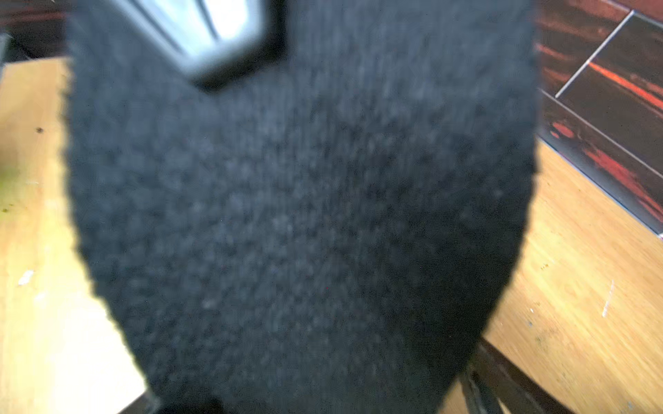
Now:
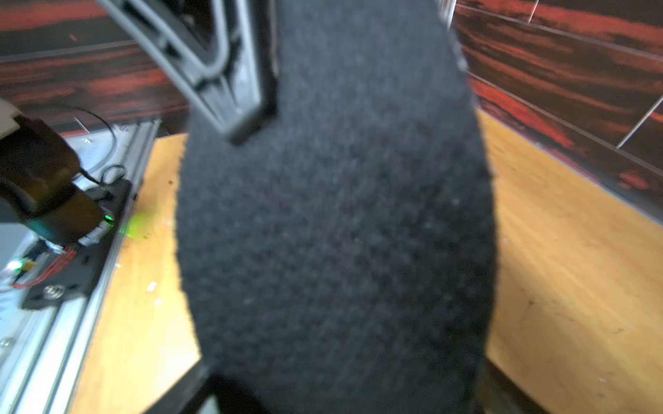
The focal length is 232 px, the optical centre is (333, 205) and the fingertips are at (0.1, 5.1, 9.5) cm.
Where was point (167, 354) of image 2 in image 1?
[62, 363]
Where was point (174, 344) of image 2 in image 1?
[70, 348]
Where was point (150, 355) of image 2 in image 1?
[35, 368]
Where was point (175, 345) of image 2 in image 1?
[71, 350]
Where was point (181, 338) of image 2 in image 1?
[84, 341]
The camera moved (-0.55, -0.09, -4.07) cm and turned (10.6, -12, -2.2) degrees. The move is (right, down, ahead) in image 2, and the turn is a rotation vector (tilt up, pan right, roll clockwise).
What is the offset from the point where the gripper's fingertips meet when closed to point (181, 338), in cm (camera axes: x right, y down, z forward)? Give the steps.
Same point in image 1: (84, 341)
Lens distortion: small
Corrected for the turn = (84, 341) rotated by (-10.6, 12, 2.2) degrees = (144, 364)
Shift in x = 144 - 181 = -37 px
Pixels from centre = 144 - 333 = -189 px
Depth = (focal length * move right - pixels from centre * move ahead) / shift = (232 * (-0.55) - (-189) * (-4.07)) / (-37) = (-127.6 - 769.23) / (-37) = -896.83 / (-37) = 24.2 cm
Right of the camera ≈ -16.0 cm
Down from the camera ≈ 13.0 cm
Offset = (right, down, depth) - fingertips = (-16.0, 13.0, 24.2) - (0.1, 5.1, 9.5) = (-16.1, 7.9, 14.7) cm
Between the fingers? no
